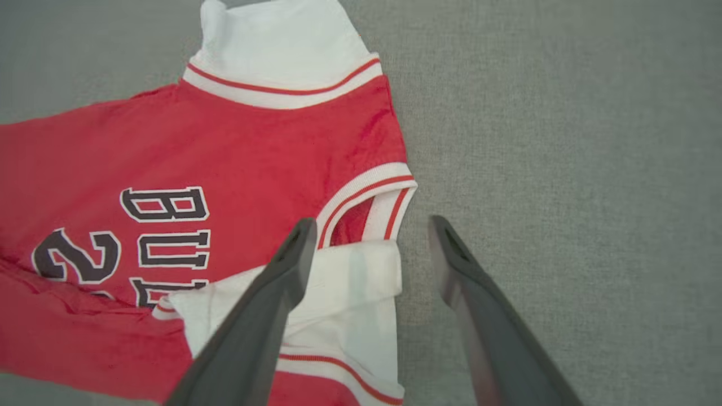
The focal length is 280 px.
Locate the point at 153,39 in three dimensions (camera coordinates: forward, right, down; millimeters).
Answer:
(256, -197, -154)

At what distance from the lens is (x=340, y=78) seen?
20.1cm

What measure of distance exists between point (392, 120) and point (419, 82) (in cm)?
4.4

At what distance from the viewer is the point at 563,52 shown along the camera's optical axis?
19.7cm

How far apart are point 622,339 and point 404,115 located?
18.9 cm

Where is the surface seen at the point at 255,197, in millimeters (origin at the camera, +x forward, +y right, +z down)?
(193, -72, -3)

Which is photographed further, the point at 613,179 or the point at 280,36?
the point at 280,36

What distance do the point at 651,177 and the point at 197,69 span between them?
1.092 ft

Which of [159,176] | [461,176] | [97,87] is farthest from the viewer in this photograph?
[97,87]

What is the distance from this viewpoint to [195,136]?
0.212m

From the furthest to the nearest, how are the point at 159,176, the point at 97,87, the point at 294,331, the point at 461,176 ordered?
1. the point at 97,87
2. the point at 159,176
3. the point at 461,176
4. the point at 294,331

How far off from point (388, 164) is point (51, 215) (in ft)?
0.906

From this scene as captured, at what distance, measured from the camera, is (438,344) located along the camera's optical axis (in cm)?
16.1

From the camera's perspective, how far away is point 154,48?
0.823 ft

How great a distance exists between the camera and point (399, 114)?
0.649ft

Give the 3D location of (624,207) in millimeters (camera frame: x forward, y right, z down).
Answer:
(166, 165, 4)

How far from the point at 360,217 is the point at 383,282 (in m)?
0.045

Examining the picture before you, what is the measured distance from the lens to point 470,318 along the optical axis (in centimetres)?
6.9

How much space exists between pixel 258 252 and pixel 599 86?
10.32 inches

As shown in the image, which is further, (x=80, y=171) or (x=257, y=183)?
(x=80, y=171)

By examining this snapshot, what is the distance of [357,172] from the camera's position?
17.9cm

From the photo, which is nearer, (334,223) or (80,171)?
(334,223)

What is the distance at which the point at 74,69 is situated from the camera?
10.35 inches
